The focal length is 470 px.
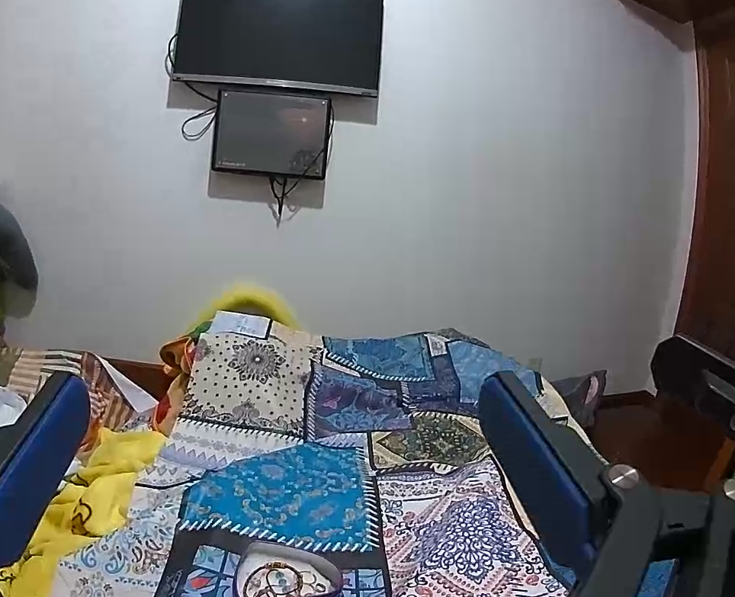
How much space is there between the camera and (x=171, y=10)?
1355 mm

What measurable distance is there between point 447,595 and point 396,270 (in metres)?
1.451

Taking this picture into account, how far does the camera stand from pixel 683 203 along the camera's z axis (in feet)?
6.521

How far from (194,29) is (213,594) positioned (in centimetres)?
161.2

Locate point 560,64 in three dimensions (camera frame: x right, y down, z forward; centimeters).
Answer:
(85.9, -94.3, 169.3)

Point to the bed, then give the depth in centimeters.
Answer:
[450, 521], 46.5 centimeters

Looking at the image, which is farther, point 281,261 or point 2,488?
point 281,261

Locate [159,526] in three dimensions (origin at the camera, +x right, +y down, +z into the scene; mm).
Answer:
(-207, 251, 423)

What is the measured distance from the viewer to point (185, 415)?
0.756 metres

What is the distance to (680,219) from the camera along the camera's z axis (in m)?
2.008

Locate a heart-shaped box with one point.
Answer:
(285, 587)

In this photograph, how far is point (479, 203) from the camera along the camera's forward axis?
5.775ft

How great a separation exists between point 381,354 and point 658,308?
1790mm

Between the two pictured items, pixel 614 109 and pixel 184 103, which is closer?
pixel 184 103

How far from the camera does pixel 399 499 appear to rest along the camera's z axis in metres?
0.547

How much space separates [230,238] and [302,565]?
1.376 meters

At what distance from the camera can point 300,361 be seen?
90.6cm

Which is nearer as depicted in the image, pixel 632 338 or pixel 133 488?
pixel 133 488

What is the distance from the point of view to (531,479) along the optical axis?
102 mm
